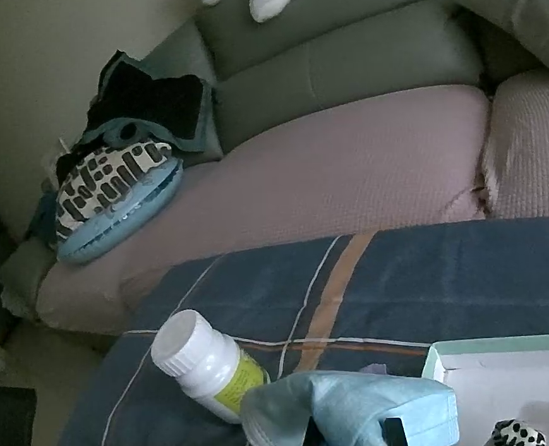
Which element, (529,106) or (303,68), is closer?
(529,106)

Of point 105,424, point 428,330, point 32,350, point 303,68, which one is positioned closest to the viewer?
point 428,330

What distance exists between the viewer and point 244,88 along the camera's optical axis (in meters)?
1.10

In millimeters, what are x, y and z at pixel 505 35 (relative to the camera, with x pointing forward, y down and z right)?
(668, -445, 453)

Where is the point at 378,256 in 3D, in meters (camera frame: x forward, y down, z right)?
(0.364, 0.031, 0.100)

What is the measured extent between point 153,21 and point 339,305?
142.2cm

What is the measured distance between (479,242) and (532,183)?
135mm

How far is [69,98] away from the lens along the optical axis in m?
1.70

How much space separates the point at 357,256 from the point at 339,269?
0.076ft

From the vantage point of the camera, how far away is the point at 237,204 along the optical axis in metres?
0.70

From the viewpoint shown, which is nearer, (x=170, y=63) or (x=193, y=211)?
(x=193, y=211)

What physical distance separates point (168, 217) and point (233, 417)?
651 mm

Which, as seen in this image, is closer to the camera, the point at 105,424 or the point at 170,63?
the point at 105,424

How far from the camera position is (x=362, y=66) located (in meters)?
0.87

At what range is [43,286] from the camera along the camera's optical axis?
1.28 metres

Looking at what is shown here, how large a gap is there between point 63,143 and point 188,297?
175.0cm

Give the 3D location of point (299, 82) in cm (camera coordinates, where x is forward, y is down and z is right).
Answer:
(97.1, -37.1, 5.1)

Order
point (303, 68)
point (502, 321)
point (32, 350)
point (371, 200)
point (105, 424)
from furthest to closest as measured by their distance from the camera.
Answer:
point (32, 350) > point (303, 68) > point (371, 200) > point (105, 424) > point (502, 321)

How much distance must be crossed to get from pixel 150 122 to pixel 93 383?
829 mm

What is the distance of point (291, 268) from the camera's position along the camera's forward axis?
43.3 cm

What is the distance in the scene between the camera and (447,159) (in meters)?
0.51

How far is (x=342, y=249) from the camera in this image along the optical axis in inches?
16.19

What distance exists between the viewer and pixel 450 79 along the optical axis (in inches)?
30.72
